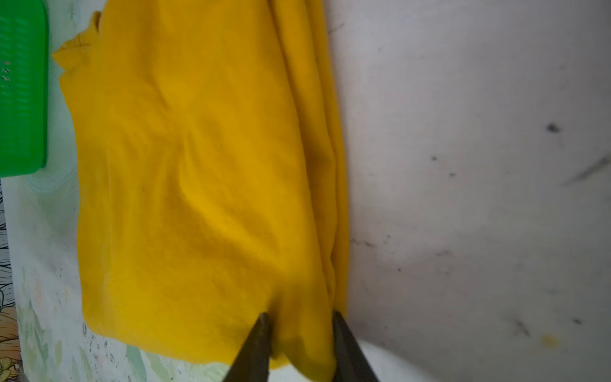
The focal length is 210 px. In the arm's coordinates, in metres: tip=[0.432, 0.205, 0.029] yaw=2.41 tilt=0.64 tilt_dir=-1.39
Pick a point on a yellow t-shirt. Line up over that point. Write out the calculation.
Yellow t-shirt: at (198, 84)
Spot straight below the gripper: (296, 324)
Error right in the picture ~ -0.048 m
Error up in the picture ~ 0.101 m
Picture right, in the arm's axes = (cos(yaw), sin(yaw)) = (cos(2.41), sin(2.41)) = (-0.744, 0.668)
Picture up, in the arm's axes = (-sin(yaw), cos(yaw)) = (-0.668, -0.744)
Move = error right * picture right + error up * picture up = -0.048 * (-0.744, 0.668) + 0.101 * (-0.668, -0.744) = (-0.032, -0.107) m
Target = tip + move = (0.432, 0.205) + (-0.032, -0.107) = (0.400, 0.098) m
Length of the move = sqrt((-0.032)**2 + (-0.107)**2) = 0.112 m
Lined up before the move (within 0.02 m)? 0.112 >= 0.02, so no
